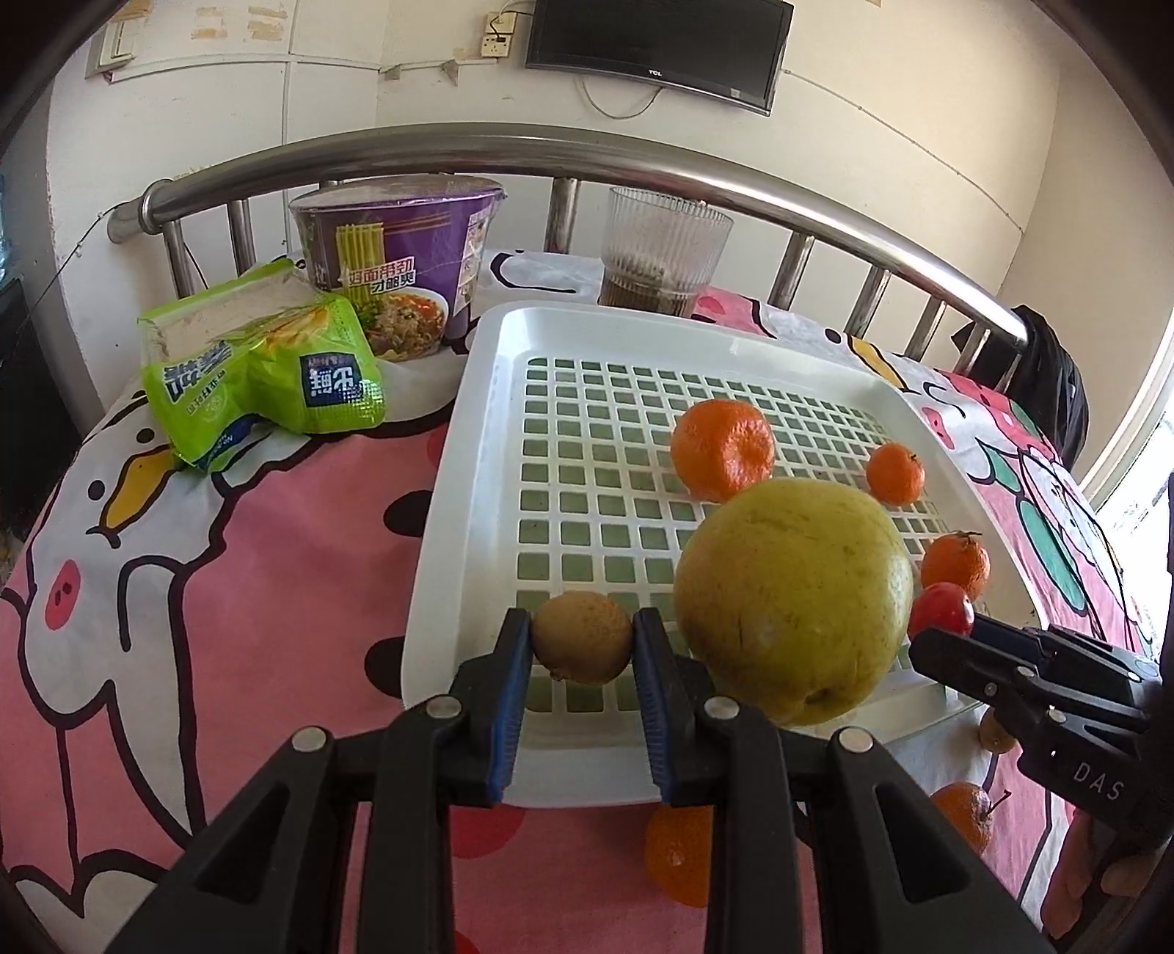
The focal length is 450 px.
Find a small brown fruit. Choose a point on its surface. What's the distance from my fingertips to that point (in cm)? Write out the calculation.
Where the fingertips would meet: at (579, 623), depth ≈ 13.1 cm
Small brown fruit: at (580, 634), depth ≈ 10.9 cm
Forward = object depth − fingertip depth = 10.9 − 13.1 = -2.2 cm
Right of the fingertips ≈ 0.0 cm
Down from the fingertips ≈ -0.3 cm
Total distance = √(forward² + right² + down²) = √((-2.2)² + 0.0² + (-0.3)²) = 2.2 cm
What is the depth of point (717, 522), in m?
0.118
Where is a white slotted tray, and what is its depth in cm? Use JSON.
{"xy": [560, 492], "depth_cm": 18.5}
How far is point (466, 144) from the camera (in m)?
0.340
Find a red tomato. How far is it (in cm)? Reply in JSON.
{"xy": [943, 604], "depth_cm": 13.8}
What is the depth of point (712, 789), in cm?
6.5
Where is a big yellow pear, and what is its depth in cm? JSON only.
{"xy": [792, 591], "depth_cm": 9.1}
